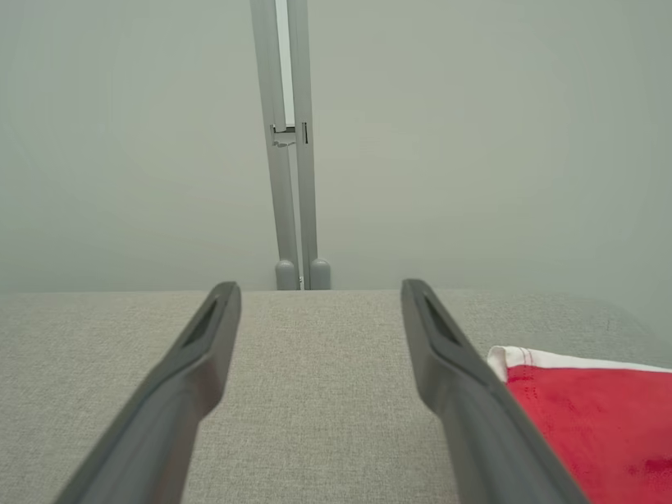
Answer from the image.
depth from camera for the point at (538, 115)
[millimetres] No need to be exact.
The depth is 658 mm.
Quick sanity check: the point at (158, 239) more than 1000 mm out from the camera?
No.
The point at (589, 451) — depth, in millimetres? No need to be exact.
208 mm or so.
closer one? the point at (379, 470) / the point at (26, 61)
Closer: the point at (379, 470)
